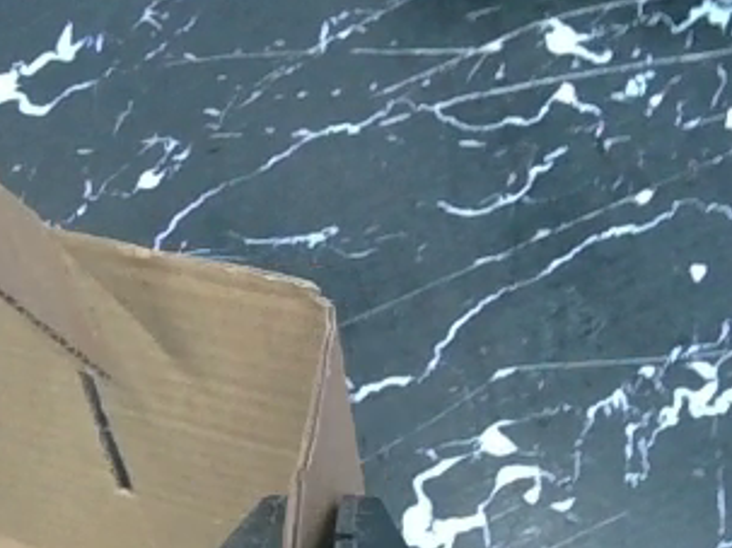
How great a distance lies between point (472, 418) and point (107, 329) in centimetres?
13.7

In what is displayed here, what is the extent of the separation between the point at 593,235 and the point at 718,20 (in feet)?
0.258

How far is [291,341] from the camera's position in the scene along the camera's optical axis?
0.157 metres

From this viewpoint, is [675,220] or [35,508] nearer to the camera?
[35,508]

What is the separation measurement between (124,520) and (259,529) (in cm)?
9.7

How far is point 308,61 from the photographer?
33.1cm

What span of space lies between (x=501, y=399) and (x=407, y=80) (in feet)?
0.339

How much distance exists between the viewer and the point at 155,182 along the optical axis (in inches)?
12.68

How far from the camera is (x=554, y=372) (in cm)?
28.7

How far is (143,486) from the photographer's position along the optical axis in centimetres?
19.9

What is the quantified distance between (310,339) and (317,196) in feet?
0.533

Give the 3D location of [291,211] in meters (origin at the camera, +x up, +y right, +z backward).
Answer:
(0.018, -0.022, -0.314)

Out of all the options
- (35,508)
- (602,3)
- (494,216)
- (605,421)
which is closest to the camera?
(35,508)

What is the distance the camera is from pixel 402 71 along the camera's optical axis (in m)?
0.326

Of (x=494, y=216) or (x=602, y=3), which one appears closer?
(x=494, y=216)

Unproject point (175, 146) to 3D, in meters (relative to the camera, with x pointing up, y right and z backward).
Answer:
(0.038, -0.058, -0.326)

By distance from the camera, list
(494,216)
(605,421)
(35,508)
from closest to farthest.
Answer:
1. (35,508)
2. (605,421)
3. (494,216)

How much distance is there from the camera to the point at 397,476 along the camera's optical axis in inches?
11.04

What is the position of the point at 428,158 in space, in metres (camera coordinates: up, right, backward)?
(0.033, 0.018, -0.315)

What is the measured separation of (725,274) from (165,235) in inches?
6.35

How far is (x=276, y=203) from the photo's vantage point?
0.315 m

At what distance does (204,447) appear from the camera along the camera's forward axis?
18.3cm
